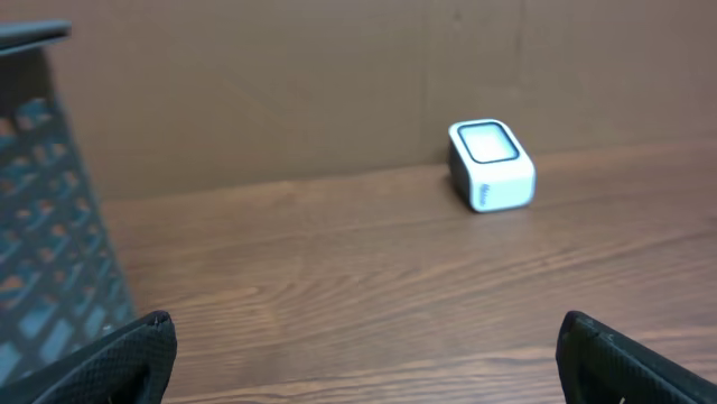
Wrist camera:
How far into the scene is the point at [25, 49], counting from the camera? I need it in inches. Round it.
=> The camera is 8 in from the point at [25, 49].
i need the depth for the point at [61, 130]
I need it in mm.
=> Approximately 237 mm.
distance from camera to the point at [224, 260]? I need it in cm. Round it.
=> Roughly 46 cm from the viewpoint.
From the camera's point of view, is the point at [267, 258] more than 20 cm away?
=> Yep
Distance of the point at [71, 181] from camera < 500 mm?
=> Yep
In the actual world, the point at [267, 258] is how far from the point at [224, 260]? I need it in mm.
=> About 55 mm.
